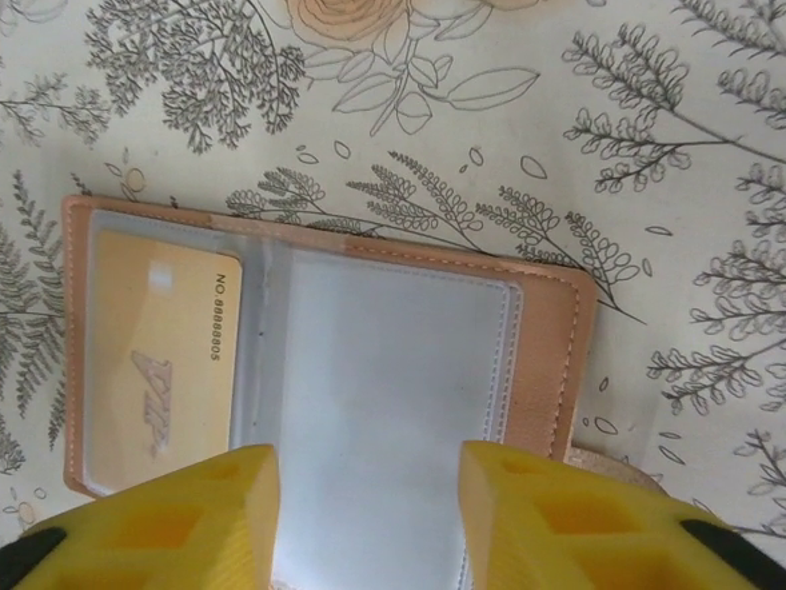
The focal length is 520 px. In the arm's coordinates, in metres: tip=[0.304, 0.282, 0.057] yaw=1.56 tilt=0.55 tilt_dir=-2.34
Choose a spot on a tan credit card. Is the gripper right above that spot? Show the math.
Tan credit card: at (164, 299)
Going straight down, the gripper lands at: (435, 398)
Error right in the picture ≈ -0.085 m
Error up in the picture ≈ 0.022 m
Picture right, in the arm's axes = (cos(yaw), sin(yaw)) = (cos(1.56), sin(1.56)) = (0.011, 1.000)
Picture up, in the arm's axes = (-sin(yaw), cos(yaw)) = (-1.000, 0.011)
Move = error right × picture right + error up × picture up = -0.085 × (0.011, 1.000) + 0.022 × (-1.000, 0.011) = (-0.023, -0.085) m
Target = tip + move = (0.304, 0.282) + (-0.023, -0.085) = (0.281, 0.197) m
Length of the move = √((-0.023)² + (-0.085)²) = 0.088 m
Lined up (within 0.02 m)? 0.088 ≥ 0.02, so no
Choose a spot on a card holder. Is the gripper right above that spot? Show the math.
Card holder: at (387, 353)
Going straight down, the gripper lands at: (435, 398)
Error right in the picture ≈ -0.012 m
Error up in the picture ≈ 0.011 m
Picture right, in the arm's axes = (cos(yaw), sin(yaw)) = (cos(1.56), sin(1.56)) = (0.011, 1.000)
Picture up, in the arm's axes = (-sin(yaw), cos(yaw)) = (-1.000, 0.011)
Move = error right × picture right + error up × picture up = -0.012 × (0.011, 1.000) + 0.011 × (-1.000, 0.011) = (-0.011, -0.012) m
Target = tip + move = (0.304, 0.282) + (-0.011, -0.012) = (0.293, 0.270) m
Length of the move = √((-0.011)² + (-0.012)²) = 0.016 m
Lined up (within 0.02 m)? 0.016 < 0.02, so yes
